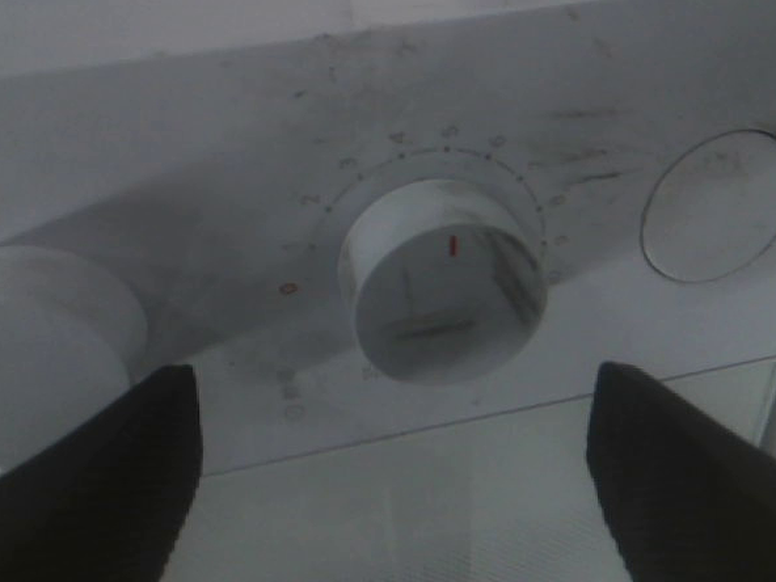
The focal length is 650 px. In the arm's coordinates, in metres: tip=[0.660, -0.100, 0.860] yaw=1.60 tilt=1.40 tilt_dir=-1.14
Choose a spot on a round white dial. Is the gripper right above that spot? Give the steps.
Round white dial: pixel (441, 281)
Where the gripper would land: (443, 403)
Gap right in the image ≈ -0.011 m
Gap up in the image ≈ 0.022 m
Image right, in the arm's axes = (cos(yaw), sin(yaw)) = (cos(1.60), sin(1.60)) = (-0.029, 1.000)
Image up, in the arm's axes = (-sin(yaw), cos(yaw)) = (-1.000, -0.029)
Move = gap right · image right + gap up · image up = -0.011 · (-0.029, 1.000) + 0.022 · (-1.000, -0.029) = (-0.022, -0.012) m
New position = tip + move = (0.660, -0.100) + (-0.022, -0.012) = (0.638, -0.112) m
Length of the move = √((-0.022)² + (-0.012)²) = 0.025 m
Lined up (within 0.02 m)? 0.025 ≥ 0.02, so no
